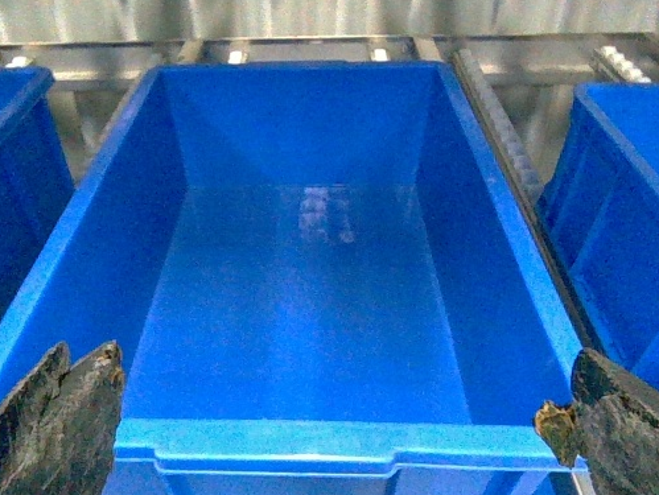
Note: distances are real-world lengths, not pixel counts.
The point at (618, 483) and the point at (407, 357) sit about 43.9cm from each other.
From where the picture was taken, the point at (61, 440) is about 7.9cm away.
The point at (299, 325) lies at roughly 55.0cm from the camera.
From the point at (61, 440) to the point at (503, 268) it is 37.7cm.
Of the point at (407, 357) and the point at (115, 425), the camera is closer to the point at (115, 425).
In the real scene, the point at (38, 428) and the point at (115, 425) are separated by 2.4cm, point to point.
